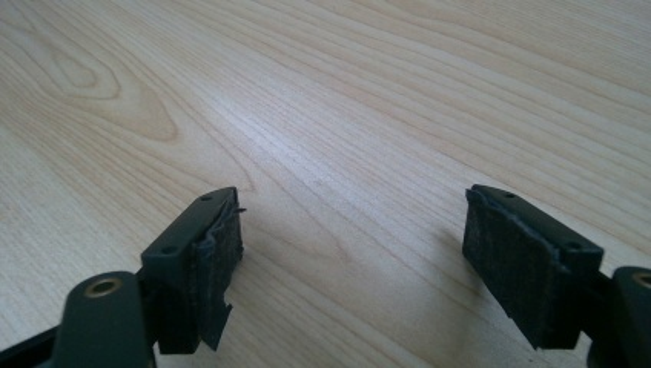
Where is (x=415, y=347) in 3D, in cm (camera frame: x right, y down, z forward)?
(2.6, 4.7, 9.5)

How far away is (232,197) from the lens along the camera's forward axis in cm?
8.7

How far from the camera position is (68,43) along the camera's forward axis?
0.509ft

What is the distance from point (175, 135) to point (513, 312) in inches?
4.85

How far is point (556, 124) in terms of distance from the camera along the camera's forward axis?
0.13 meters

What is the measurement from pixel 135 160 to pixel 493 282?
12.3cm

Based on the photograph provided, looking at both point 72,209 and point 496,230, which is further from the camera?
point 72,209

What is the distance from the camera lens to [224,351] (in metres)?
0.09

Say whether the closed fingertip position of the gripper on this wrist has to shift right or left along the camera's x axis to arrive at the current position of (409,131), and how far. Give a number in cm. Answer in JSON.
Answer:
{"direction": "right", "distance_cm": 2.4}

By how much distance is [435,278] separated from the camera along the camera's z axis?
0.10m

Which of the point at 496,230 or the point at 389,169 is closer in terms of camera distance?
the point at 496,230

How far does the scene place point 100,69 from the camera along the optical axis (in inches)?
5.76

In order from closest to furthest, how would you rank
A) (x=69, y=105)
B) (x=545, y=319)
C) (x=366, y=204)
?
(x=545, y=319) < (x=366, y=204) < (x=69, y=105)

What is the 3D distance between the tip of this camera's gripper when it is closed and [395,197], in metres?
0.02

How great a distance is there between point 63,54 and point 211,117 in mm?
82

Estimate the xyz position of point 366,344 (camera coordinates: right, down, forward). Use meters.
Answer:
(0.012, 0.046, 0.095)

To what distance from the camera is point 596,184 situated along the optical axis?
0.400ft

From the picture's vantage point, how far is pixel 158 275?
6.1 cm

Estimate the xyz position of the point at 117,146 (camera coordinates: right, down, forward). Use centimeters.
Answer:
(-7.9, -1.4, 12.6)

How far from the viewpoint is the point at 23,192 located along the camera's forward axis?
0.383 ft

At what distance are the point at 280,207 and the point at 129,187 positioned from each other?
5.4 cm

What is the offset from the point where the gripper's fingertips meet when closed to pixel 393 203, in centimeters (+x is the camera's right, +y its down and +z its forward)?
(1.5, 0.0, 0.4)

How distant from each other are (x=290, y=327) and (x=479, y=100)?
4.55 inches

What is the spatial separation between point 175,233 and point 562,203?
12.5 centimetres

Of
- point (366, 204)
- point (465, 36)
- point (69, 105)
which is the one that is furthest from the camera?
point (465, 36)

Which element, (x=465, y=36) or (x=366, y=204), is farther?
(x=465, y=36)

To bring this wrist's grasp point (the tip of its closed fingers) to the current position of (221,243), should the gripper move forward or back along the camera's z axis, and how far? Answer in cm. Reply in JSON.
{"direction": "back", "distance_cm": 3.8}
